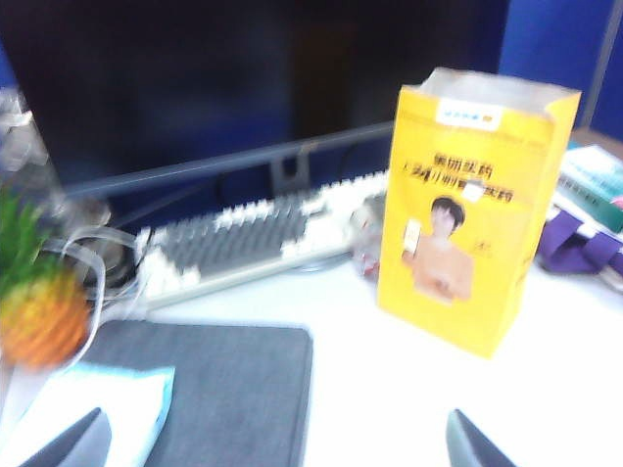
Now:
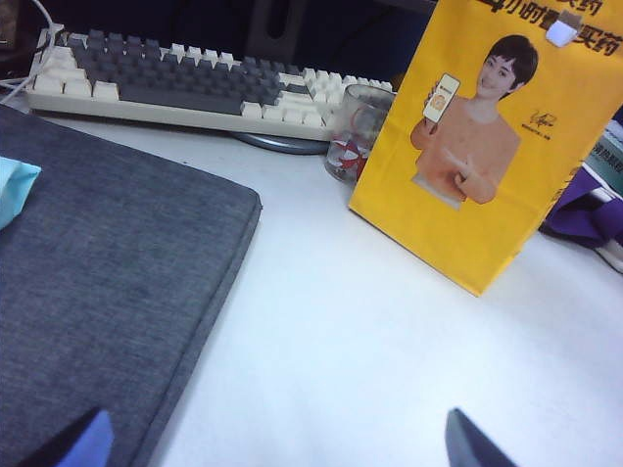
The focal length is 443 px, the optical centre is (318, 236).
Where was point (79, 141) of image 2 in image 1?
[185, 332]
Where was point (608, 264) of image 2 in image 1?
[609, 287]
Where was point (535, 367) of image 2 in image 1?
[539, 417]
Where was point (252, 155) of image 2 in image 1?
[298, 283]
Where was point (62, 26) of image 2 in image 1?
[145, 234]
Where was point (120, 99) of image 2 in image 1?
[201, 280]
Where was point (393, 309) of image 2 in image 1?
[422, 398]
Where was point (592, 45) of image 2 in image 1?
[495, 198]
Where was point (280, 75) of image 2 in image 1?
[303, 207]
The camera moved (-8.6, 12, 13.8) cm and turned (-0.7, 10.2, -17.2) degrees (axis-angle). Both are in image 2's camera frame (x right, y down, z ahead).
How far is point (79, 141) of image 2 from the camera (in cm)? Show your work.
Match in image 1: (185, 332)
Lens distortion: small
Corrected for the turn = (185, 332) rotated by (0.7, -10.2, 17.2) degrees = (70, 274)
Shift in y = 274 - 141 = 133 px
Pixels from centre = 274 - 236 = 38 px
Depth = (focal length * move down - pixels from centre * move ahead) / shift = (443 * 12 - 38 * 13.8) / 133 = (5316 - 524.4) / 133 = 4791.6 / 133 = 36.0 cm
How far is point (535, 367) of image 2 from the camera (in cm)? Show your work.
Match in image 1: (539, 417)
Lens distortion: small
Corrected for the turn = (539, 417) rotated by (0.7, -10.2, 17.2) degrees = (391, 443)
Shift in x = 391 - 535 = -144 px
Pixels from centre = 391 - 318 = 73 px
Depth = (focal length * move right - pixels from centre * move ahead) / shift = (443 * (-8.6) - 73 * 13.8) / (-144) = (-3809.8 - 1007.4) / (-144) = -4817.2 / (-144) = 33.5 cm
